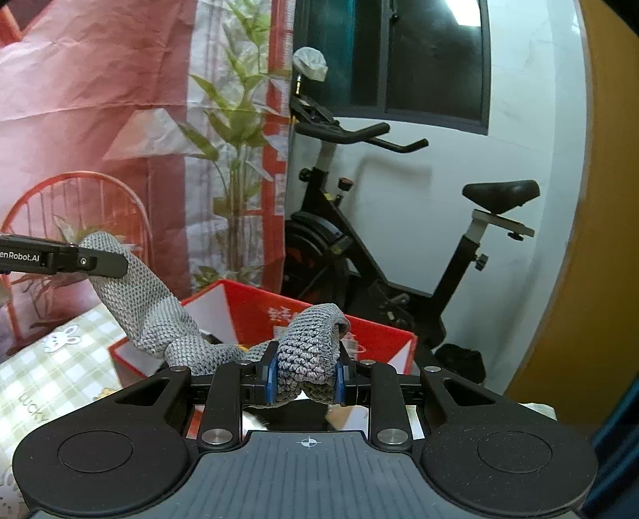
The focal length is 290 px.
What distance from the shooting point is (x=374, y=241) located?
1.306 m

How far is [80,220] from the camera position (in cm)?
52.3

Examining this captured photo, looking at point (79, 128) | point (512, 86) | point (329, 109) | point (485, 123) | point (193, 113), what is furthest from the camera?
point (329, 109)

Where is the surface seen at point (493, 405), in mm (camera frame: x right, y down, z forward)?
(49, 33, 61)

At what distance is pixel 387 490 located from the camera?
0.041 m

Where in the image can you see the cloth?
(136, 304)

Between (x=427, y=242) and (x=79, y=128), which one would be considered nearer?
(x=79, y=128)

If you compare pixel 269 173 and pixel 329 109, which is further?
pixel 329 109

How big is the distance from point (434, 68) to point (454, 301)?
1058 mm

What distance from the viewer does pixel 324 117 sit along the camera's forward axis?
103.4 centimetres

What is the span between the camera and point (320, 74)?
48.72 inches

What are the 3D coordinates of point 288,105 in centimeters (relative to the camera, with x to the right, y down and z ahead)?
(-5.7, -59.7, 90.1)

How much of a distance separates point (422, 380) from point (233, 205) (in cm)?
87.9

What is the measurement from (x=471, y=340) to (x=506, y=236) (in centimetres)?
48.7

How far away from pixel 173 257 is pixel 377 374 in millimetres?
800

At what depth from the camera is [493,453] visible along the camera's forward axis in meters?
0.044

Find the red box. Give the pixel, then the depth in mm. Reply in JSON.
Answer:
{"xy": [256, 311], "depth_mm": 460}

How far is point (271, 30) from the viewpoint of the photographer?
2.341 feet

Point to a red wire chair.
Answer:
(72, 208)

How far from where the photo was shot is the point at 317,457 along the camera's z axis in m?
0.051
